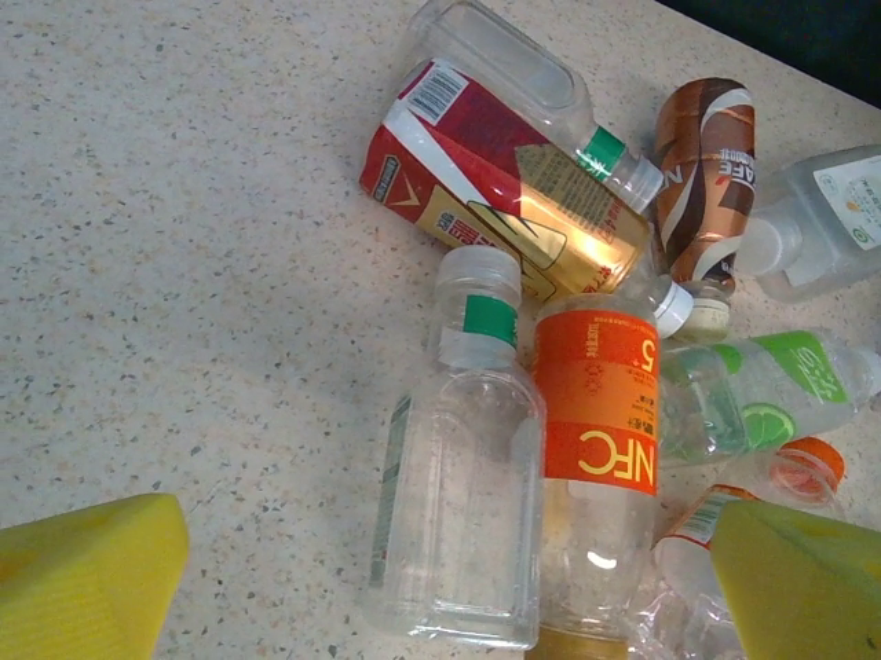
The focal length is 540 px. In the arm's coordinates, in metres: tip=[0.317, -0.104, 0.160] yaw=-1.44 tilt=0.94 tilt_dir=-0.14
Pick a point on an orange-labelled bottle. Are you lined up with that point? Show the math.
Orange-labelled bottle: pixel (595, 414)
Spot straight below the gripper: (323, 547)
Offset right in the picture ≈ 0.098 m
Offset up in the picture ≈ 0.052 m
Picture right, in the arm's axes = (cos(yaw), sin(yaw)) = (cos(-1.44), sin(-1.44)) = (0.130, -0.991)
Picture up, in the arm's axes = (-sin(yaw), cos(yaw)) = (0.991, 0.130)
Move = offset right · picture right + offset up · picture up = 0.098 · (0.130, -0.991) + 0.052 · (0.991, 0.130) = (0.064, -0.090) m
Goal = tip + move = (0.317, -0.104) + (0.064, -0.090) = (0.381, -0.194) m
Length of the move = √(0.064² + (-0.090)²) = 0.110 m
Lined up (within 0.02 m)? 0.110 ≥ 0.02, so no
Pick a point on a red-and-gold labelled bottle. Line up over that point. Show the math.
Red-and-gold labelled bottle: pixel (496, 180)
Spot straight below the gripper: (323, 547)
Offset right in the picture ≈ 0.053 m
Offset up in the picture ≈ 0.154 m
Picture right, in the arm's axes = (cos(yaw), sin(yaw)) = (cos(-1.44), sin(-1.44)) = (0.130, -0.991)
Picture up, in the arm's axes = (-sin(yaw), cos(yaw)) = (0.991, 0.130)
Move = offset right · picture right + offset up · picture up = 0.053 · (0.130, -0.991) + 0.154 · (0.991, 0.130) = (0.160, -0.033) m
Goal = tip + move = (0.317, -0.104) + (0.160, -0.033) = (0.477, -0.137) m
Length of the move = √(0.160² + (-0.033)²) = 0.163 m
Lined up before moving (within 0.02 m)? 0.163 ≥ 0.02, so no
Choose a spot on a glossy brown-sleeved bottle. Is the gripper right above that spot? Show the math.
Glossy brown-sleeved bottle: pixel (702, 165)
Spot straight below the gripper: (323, 547)
Offset right in the picture ≈ 0.192 m
Offset up in the picture ≈ 0.212 m
Picture right, in the arm's axes = (cos(yaw), sin(yaw)) = (cos(-1.44), sin(-1.44)) = (0.130, -0.991)
Picture up, in the arm's axes = (-sin(yaw), cos(yaw)) = (0.991, 0.130)
Move = offset right · picture right + offset up · picture up = 0.192 · (0.130, -0.991) + 0.212 · (0.991, 0.130) = (0.235, -0.163) m
Goal = tip + move = (0.317, -0.104) + (0.235, -0.163) = (0.552, -0.267) m
Length of the move = √(0.235² + (-0.163)²) = 0.286 m
Lined up (within 0.02 m)? 0.286 ≥ 0.02, so no
